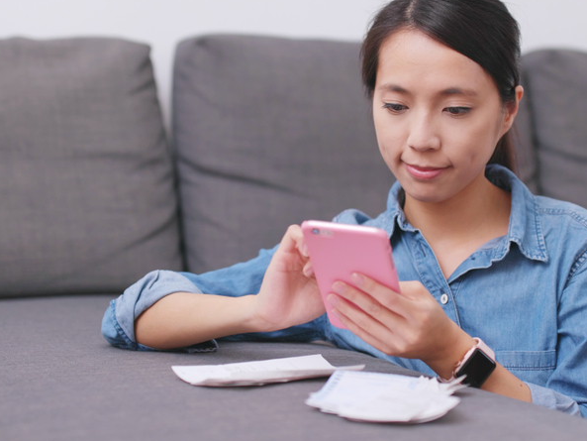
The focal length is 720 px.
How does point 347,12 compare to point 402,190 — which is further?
point 347,12

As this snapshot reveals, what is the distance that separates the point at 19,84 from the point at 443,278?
0.96 m

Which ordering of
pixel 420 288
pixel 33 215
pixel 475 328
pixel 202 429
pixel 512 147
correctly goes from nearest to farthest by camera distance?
pixel 202 429 < pixel 420 288 < pixel 475 328 < pixel 512 147 < pixel 33 215

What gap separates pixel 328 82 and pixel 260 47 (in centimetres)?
17

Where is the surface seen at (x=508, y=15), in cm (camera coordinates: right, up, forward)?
(30, 29, 101)

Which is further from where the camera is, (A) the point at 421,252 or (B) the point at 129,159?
(B) the point at 129,159

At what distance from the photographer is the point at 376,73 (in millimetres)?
1075

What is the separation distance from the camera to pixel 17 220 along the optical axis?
1424 mm

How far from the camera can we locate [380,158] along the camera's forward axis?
1.65m

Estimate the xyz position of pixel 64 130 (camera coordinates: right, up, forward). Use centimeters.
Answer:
(-47, 18, 149)

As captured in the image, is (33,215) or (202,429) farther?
(33,215)

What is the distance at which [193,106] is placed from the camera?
1.62 metres

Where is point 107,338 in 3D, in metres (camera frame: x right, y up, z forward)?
(-0.26, -0.17, 1.03)

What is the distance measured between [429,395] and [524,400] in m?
0.18

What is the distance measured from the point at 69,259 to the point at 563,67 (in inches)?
51.5

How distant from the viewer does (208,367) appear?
2.76 ft

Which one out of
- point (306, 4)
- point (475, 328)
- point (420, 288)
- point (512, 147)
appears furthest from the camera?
point (306, 4)

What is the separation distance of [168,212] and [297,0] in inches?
29.0

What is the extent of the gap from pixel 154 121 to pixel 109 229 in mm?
282

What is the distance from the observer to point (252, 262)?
1.10 m

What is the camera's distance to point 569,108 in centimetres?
184

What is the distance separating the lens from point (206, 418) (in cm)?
68

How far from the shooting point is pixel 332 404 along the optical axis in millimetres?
702
